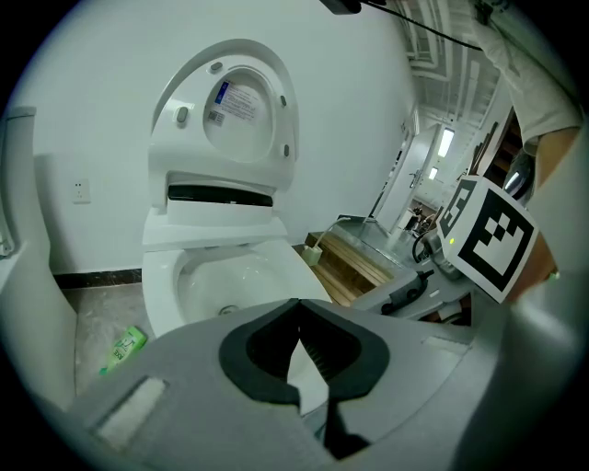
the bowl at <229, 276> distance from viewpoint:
16.5 inches
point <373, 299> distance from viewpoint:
5.5 inches
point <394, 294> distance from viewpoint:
4.7 inches
